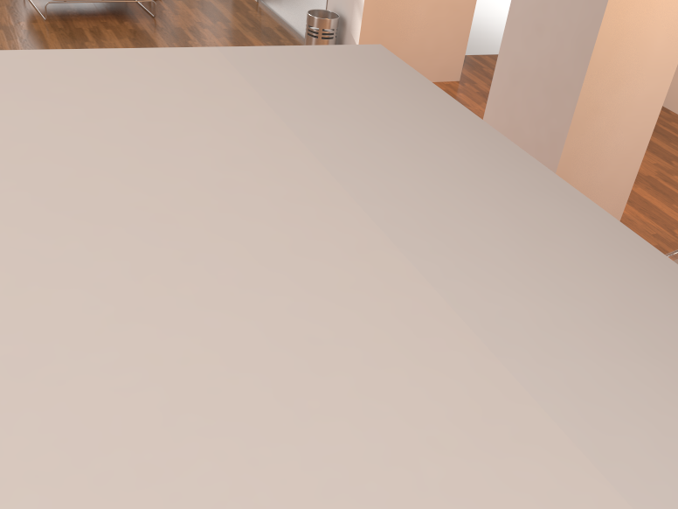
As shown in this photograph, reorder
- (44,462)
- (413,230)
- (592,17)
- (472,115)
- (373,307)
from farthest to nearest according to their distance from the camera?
(592,17) > (472,115) > (413,230) > (373,307) > (44,462)

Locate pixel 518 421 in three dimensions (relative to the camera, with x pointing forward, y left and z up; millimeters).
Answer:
(213, -50, -47)

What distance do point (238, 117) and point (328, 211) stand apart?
9 centimetres

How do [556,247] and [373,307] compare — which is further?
[556,247]

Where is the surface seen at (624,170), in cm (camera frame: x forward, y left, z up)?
(431, -161, 48)

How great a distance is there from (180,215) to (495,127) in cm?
438

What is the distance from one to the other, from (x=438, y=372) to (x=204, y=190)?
0.13m

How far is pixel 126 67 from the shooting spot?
1.30 ft

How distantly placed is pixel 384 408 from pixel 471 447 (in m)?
0.03

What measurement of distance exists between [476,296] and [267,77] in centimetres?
20

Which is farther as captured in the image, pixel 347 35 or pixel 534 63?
pixel 347 35

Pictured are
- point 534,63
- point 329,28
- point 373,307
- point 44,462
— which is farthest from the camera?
point 329,28

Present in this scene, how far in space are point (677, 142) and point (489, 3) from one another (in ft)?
23.8

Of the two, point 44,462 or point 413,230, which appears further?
point 413,230

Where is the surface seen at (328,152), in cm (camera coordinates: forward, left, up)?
(34, 0, 4)

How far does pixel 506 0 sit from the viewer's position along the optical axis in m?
12.8

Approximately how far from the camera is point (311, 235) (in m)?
0.28

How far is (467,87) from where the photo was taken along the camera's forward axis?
636 cm

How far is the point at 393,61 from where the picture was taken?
460mm

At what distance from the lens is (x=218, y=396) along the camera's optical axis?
0.68 ft

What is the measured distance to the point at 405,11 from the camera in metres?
5.89

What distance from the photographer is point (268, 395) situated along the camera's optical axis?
211 mm

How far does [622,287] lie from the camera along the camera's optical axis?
0.92ft
